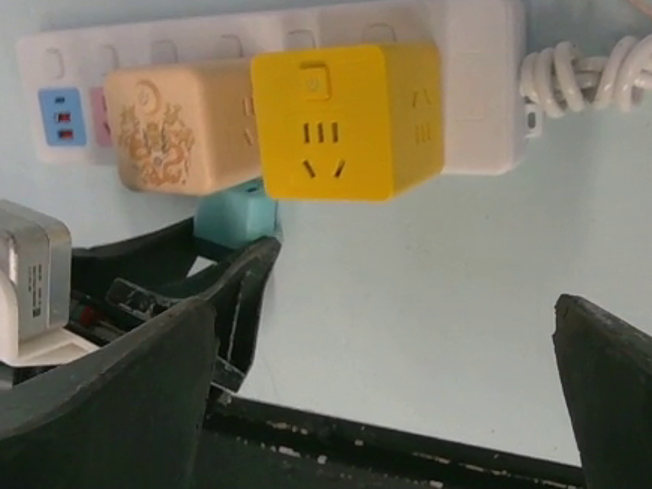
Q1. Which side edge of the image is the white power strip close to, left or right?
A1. Right

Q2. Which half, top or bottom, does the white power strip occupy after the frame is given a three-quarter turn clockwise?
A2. Top

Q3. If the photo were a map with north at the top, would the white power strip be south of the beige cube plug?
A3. No

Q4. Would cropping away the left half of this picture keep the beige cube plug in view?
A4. No

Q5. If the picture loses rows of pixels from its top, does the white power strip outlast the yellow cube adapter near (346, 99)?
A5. No

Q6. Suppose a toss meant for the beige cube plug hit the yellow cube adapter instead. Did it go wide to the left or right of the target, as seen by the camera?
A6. Right

